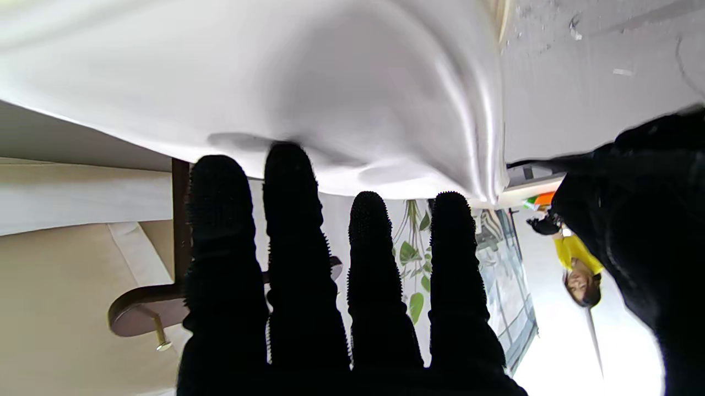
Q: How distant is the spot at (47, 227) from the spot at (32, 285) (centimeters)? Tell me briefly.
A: Looks like 7 cm.
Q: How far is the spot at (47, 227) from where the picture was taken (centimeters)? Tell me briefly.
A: Estimated at 35 cm.
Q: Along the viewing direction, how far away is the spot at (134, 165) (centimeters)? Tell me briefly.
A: Depth: 39 cm.
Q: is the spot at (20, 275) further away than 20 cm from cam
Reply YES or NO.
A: YES
